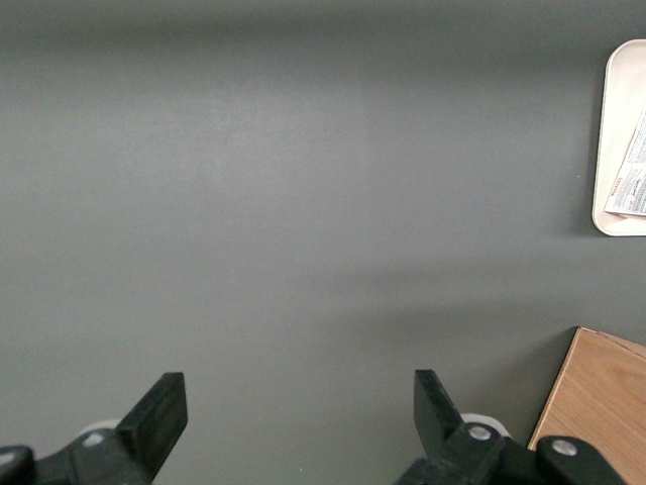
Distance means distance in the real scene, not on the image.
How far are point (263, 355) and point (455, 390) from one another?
0.31 metres

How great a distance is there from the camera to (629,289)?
0.58 meters

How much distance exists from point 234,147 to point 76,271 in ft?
0.98

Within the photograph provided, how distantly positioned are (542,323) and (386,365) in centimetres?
24.5

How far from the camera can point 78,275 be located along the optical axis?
0.57m

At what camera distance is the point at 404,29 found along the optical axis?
52.1cm

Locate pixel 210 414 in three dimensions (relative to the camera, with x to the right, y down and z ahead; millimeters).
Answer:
(-183, 264, 617)

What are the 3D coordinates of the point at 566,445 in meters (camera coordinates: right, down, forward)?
(0.056, 0.046, 0.090)

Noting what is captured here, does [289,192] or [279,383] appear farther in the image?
[279,383]

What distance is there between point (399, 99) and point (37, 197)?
530mm

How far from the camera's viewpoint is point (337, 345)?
59.7 centimetres

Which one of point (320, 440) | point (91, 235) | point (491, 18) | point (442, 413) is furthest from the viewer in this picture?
point (320, 440)

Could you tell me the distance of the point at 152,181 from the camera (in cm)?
55.4

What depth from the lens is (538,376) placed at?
0.61 meters

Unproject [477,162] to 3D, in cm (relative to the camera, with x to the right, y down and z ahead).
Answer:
(21.5, -12.1, 55.1)

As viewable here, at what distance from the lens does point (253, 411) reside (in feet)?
2.02

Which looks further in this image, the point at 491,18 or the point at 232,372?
the point at 232,372

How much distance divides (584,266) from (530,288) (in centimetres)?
8.6

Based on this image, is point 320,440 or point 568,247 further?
point 320,440

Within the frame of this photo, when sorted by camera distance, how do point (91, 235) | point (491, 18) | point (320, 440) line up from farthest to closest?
point (320, 440)
point (91, 235)
point (491, 18)

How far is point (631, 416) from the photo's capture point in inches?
18.06

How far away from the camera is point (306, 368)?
1.979ft

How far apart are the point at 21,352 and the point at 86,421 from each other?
6.08 inches
